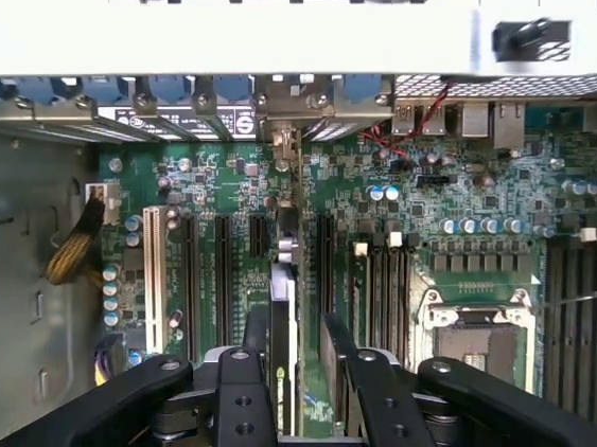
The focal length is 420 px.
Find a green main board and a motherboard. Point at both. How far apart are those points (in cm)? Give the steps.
Green main board: at (232, 179), depth: about 25.3 cm
Motherboard: at (425, 239), depth: about 25.6 cm
Offset across the image: about 12.4 cm
Depth offset = 25.6 - 25.3 = 0.3 cm
Total distance = sqrt(offset across the image^2 + depth offset^2) = sqrt(12.4^2 + 0.3^2) = 12.4 cm
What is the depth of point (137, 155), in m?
0.252
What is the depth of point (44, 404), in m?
0.199
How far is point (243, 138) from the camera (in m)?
0.237
